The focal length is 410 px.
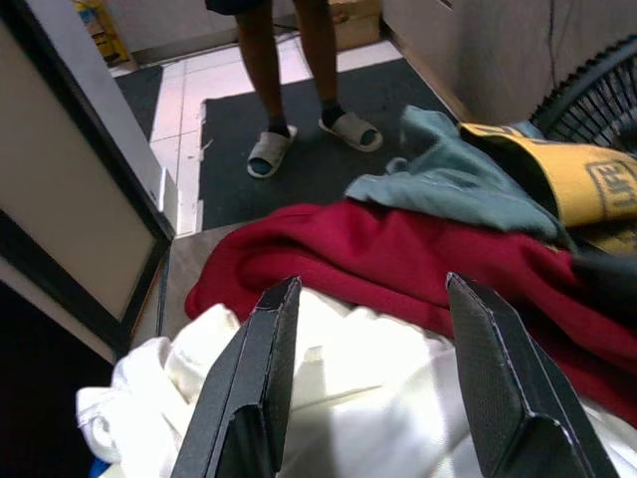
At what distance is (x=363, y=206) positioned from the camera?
0.566 ft

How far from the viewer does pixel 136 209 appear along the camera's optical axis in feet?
3.281

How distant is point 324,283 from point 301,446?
57 mm

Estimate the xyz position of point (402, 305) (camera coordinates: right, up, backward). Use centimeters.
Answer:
(2.8, -2.2, -14.4)

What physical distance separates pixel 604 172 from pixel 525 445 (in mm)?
122

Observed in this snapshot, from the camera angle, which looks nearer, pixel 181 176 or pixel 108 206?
pixel 108 206

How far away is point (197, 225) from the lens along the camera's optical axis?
1.151 m

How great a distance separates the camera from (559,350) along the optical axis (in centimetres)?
12.8

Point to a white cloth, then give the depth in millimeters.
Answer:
[378, 397], 126 millimeters

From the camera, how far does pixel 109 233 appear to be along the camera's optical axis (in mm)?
893

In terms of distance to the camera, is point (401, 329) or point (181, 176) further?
point (181, 176)

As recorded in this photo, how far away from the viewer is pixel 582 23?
0.749 m

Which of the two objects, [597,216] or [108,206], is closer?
[597,216]

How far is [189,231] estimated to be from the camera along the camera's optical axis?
114.1cm

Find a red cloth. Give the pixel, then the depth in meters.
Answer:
[399,264], 0.145 meters

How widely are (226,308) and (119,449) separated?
0.201ft

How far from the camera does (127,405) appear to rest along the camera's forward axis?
0.152 meters

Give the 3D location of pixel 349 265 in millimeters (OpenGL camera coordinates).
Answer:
(10, -9, -153)

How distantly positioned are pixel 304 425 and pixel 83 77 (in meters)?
0.989
